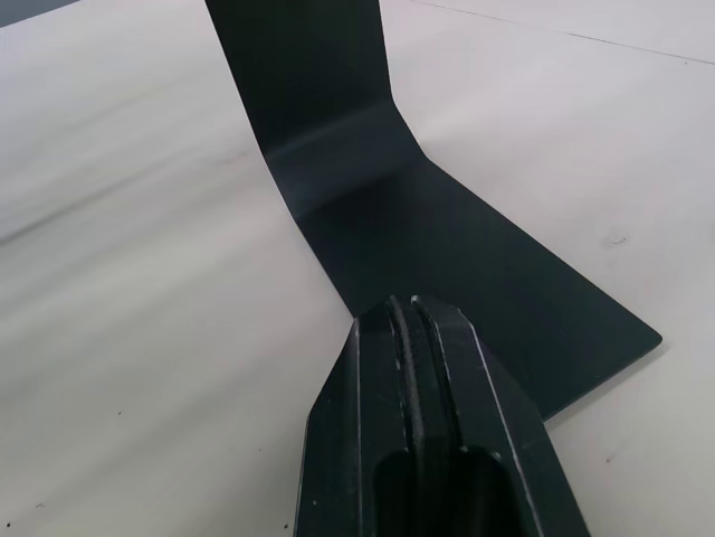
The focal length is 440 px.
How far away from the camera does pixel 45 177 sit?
0.657 ft

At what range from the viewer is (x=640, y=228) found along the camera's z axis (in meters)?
0.118

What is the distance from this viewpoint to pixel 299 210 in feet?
0.480

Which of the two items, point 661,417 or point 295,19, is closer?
point 661,417

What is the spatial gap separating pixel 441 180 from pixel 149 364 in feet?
0.336

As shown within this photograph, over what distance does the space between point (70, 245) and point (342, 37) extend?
12.1cm

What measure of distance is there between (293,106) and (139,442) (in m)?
0.104

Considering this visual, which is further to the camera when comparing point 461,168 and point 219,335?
point 461,168

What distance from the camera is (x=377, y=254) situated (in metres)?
0.123

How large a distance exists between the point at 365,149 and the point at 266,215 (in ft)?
0.135

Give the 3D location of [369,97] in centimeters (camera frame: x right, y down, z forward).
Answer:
(0.4, -5.8, 15.0)

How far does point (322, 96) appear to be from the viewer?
0.468 feet

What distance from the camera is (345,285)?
12.0 cm

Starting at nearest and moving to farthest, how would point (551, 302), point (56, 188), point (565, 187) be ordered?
point (551, 302), point (565, 187), point (56, 188)

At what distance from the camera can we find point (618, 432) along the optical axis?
0.277 ft

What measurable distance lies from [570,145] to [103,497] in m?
0.163

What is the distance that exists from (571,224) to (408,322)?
0.072 meters

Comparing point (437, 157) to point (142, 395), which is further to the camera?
point (437, 157)

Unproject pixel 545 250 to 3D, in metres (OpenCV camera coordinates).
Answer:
(0.051, -0.005, 0.119)

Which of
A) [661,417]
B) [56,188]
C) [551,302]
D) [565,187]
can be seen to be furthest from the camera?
[56,188]

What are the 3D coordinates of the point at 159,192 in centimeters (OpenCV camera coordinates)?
(-7.8, -3.0, 17.3)

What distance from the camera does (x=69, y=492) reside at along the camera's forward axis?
95 mm

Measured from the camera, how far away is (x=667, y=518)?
0.243 feet
